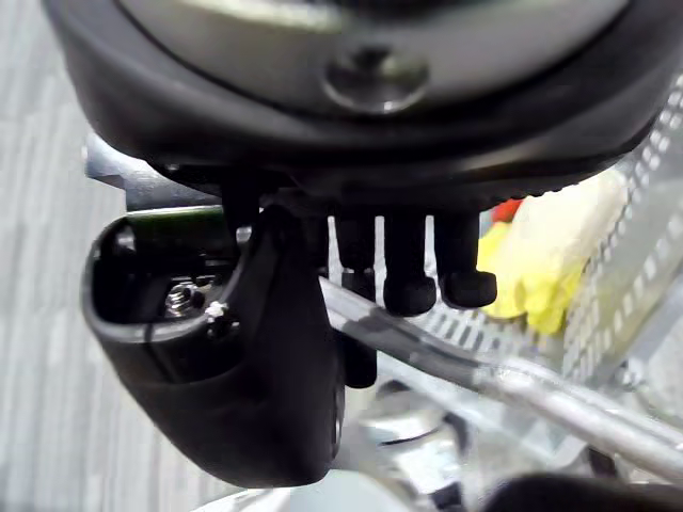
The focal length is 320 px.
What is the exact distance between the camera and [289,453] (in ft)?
0.239

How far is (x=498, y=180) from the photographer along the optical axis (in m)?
0.063

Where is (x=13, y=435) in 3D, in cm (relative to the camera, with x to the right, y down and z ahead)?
(-82.2, 43.0, 76.1)

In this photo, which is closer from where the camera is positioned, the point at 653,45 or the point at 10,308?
the point at 653,45

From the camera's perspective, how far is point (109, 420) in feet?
2.325

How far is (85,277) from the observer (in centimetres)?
5.7

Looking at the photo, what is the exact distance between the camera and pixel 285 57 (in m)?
0.044

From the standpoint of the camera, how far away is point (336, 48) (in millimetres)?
43

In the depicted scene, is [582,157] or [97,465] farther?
[97,465]

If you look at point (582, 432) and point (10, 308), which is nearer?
point (582, 432)

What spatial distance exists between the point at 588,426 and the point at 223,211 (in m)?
0.119

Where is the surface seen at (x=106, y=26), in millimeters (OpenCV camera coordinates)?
(-32, -31, 42)

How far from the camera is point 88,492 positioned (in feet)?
2.365

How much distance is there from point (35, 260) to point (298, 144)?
100.5 centimetres

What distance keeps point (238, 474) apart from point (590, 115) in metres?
0.097

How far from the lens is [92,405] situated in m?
0.717

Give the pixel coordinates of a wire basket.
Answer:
(640, 244)

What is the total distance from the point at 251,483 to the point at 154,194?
0.226ft
